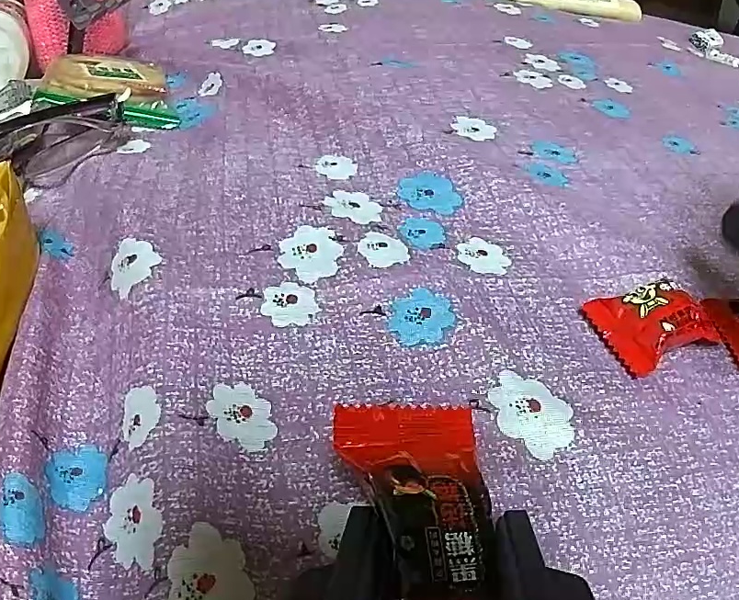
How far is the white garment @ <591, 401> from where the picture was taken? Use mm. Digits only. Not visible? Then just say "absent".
absent
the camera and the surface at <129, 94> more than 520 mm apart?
no
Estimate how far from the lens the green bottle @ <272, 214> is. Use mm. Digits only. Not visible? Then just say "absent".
absent
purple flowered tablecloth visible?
yes
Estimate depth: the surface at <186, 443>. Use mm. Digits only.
136
